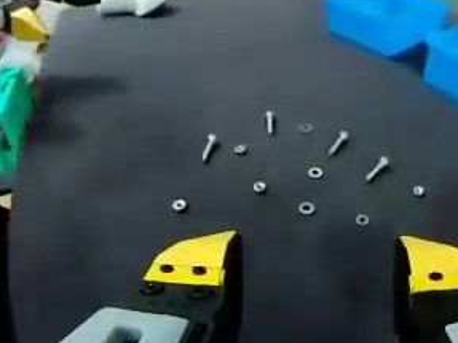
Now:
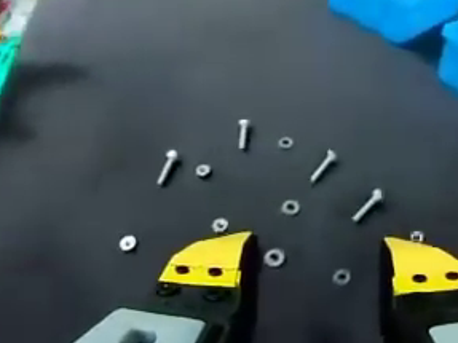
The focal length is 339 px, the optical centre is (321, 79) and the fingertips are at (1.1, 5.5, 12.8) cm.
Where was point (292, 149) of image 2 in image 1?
[312, 132]
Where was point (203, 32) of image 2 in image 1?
[220, 51]
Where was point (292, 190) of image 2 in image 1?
[314, 162]
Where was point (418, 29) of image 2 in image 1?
[407, 44]
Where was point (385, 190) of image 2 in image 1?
[390, 158]
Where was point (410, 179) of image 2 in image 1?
[409, 153]
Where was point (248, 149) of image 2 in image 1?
[275, 133]
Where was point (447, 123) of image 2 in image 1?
[435, 115]
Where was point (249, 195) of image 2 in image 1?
[279, 167]
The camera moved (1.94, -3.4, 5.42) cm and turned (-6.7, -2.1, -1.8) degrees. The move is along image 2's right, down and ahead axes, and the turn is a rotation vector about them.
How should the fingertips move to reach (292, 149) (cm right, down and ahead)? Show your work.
Match in image 1: (312, 132)
Lens distortion: small
Without the rotation = (312, 132) rotated by (6.7, 2.1, 1.8) degrees = (323, 92)
Disparity in y = 92 - 149 = -57 px
Pixels from centre = 92 - 79 = 13 px
Depth = (focal length * move down - pixels from centre * move ahead) / disparity = (339 * (-3.4) - 13 * 5.42) / (-57) = (-1152.6 - 70.46) / (-57) = -1223.06 / (-57) = 21.5 cm
Right of the camera = (x - centre x) * depth / focal length = (292 - 321) * 21.5 / 339 = -1.8 cm
Down from the camera = (y - centre y) * depth / focal length = (149 - 79) * 21.5 / 339 = 4.4 cm
Offset = (right, down, depth) - fingertips = (-1.8, 4.4, 21.5) - (1.1, 5.5, 12.8) = (-2.9, -1.1, 8.7) cm
Would the fingertips close on that exact spot? no
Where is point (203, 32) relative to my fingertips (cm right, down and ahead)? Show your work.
Match in image 1: (220, 51)
Lens distortion: too large to triangulate
Depth by eye ≈ 33.3 cm
Right of the camera ≈ -12.2 cm
Down from the camera ≈ -4.8 cm
Offset = (right, down, depth) - fingertips = (-12.2, -4.8, 33.3) - (1.1, 5.5, 12.8) = (-13.3, -10.3, 20.5) cm
Would the fingertips close on that exact spot? no
